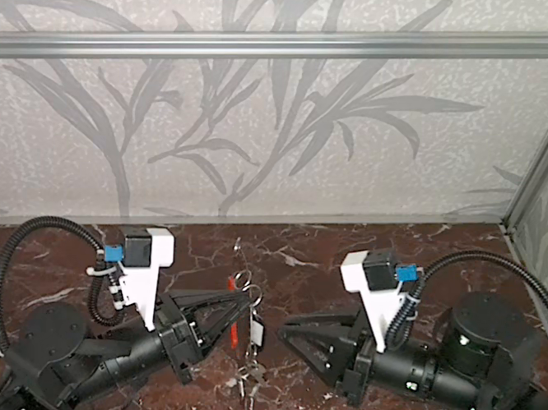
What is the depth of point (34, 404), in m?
0.564
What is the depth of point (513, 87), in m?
1.060
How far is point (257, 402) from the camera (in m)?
0.982
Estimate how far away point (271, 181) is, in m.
1.225
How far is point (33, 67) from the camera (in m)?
1.021
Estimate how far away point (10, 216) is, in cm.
127.7
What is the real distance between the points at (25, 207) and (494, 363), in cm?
100.3
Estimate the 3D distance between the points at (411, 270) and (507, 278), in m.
0.728
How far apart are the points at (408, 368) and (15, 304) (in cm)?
76.1
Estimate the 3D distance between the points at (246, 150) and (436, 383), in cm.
70.1
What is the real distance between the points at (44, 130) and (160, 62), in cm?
25.8
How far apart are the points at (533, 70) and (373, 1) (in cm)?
32.5
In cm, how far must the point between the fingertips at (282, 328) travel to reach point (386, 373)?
11.6
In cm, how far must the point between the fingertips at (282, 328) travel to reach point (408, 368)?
13.3
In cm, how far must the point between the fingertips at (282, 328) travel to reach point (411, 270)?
15.2
